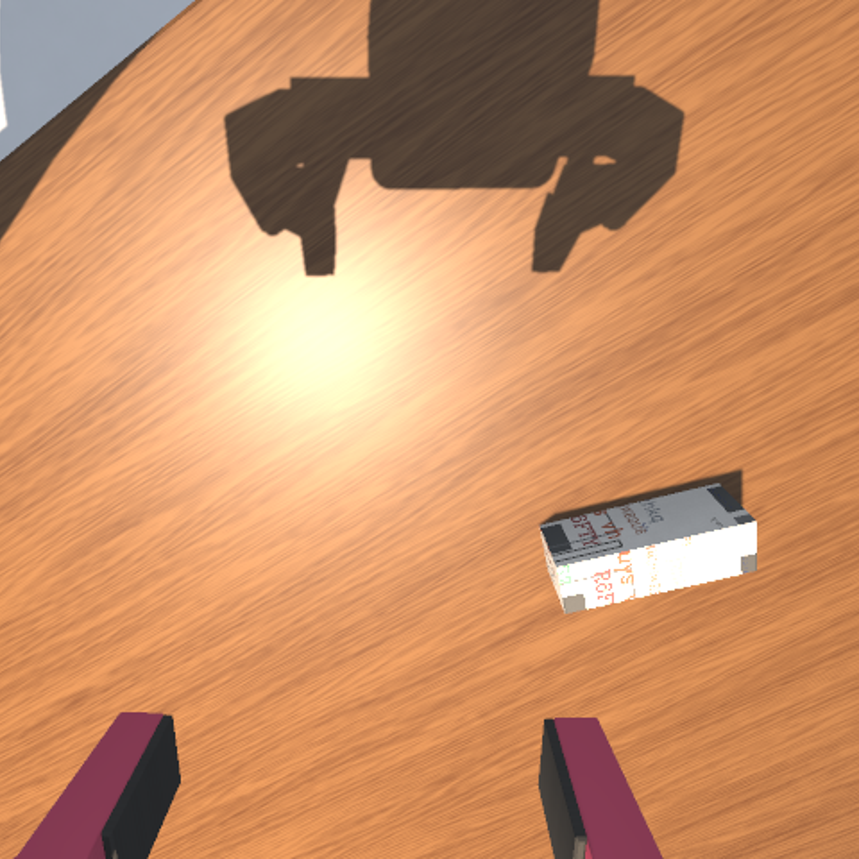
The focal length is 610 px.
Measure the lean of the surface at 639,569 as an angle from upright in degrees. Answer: 90
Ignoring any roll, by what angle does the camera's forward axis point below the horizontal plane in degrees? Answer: 64
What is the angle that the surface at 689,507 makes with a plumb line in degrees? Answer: 0
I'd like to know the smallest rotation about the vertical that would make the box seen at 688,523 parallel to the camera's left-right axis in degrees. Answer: 13
